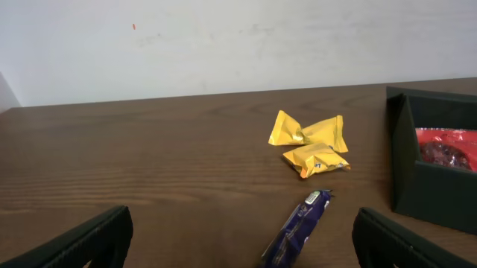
Operator: How far is the purple wrapper beyond where the jaws currently end, along the gripper axis? I need it in cm. Number only.
Robot: 9.9
Operator: Side of the purple wrapper with respect to the end effector: left or right?
Robot: right
Operator: Q: Based on the wrist camera image, which vertical direction must the end effector shift to point directly at the purple wrapper?
Robot: down
